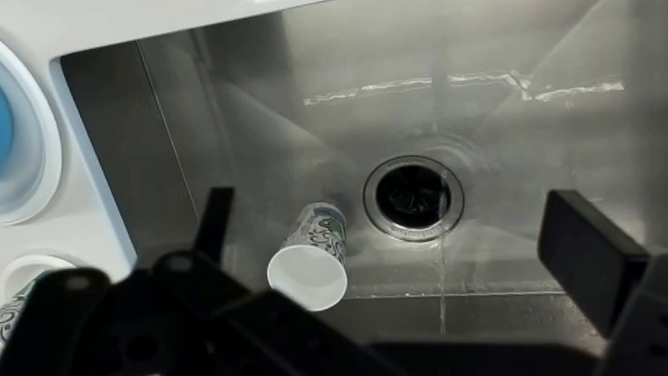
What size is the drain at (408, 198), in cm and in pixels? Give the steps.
True size ≈ 11.3 cm
Opposite edges: (363, 198), (462, 198)
Size in pixels = 462 − 363 = 99 px
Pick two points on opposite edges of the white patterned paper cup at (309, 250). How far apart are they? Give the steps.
True size ≈ 7.3 cm
Opposite edges: (288, 237), (345, 273)
Size in pixels = √((345 − 288)² + (273 − 237)²) = 67 px
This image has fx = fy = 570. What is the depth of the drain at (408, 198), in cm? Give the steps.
Distance from the camera = focal length × true size / size in pixels = 570 × 11.3 / 99 = 65.1 cm
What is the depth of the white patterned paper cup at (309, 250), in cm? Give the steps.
Distance from the camera = focal length × true size / size in pixels = 570 × 7.3 / 67 = 62.1 cm
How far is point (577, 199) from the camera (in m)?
0.150
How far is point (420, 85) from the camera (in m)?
0.608
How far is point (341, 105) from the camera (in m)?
0.640
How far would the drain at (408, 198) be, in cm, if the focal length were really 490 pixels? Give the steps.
Distance from the camera = focal length × true size / size in pixels = 490 × 11.3 / 99 = 55.9 cm
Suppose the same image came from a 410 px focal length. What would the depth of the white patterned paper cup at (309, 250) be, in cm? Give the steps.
Distance from the camera = focal length × true size / size in pixels = 410 × 7.3 / 67 = 44.7 cm
